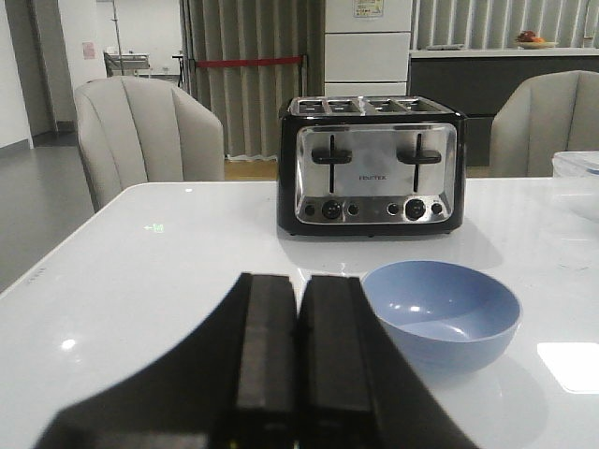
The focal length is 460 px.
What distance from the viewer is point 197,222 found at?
0.72 m

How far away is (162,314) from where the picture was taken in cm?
47.4

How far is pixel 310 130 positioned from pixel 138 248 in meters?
0.28

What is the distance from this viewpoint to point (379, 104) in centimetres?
72.5

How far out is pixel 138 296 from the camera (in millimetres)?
512

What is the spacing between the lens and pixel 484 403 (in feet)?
1.17

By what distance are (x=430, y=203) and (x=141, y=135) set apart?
1.19 m

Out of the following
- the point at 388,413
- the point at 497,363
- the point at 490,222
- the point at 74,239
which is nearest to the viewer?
the point at 388,413

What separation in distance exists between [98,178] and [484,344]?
132.0 cm

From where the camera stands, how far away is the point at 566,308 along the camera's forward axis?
1.573 ft

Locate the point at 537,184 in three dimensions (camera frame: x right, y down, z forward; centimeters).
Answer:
(45.1, -3.6, 87.9)

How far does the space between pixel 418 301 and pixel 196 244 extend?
0.32 metres

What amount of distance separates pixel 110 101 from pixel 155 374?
5.078 ft

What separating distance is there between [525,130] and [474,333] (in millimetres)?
1395

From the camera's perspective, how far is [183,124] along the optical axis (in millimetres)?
1611

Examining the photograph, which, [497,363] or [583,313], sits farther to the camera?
[583,313]

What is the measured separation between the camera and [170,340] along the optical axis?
1.425ft

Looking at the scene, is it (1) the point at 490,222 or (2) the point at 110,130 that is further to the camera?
(2) the point at 110,130

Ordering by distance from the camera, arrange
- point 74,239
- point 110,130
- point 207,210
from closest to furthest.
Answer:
point 74,239 < point 207,210 < point 110,130

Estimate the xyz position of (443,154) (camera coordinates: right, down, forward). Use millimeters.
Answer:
(189, -65, 610)

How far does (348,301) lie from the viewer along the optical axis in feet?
0.33

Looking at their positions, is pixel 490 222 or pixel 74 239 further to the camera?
pixel 490 222

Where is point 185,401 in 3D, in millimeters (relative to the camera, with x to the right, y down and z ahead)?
(-17, 29, 67)
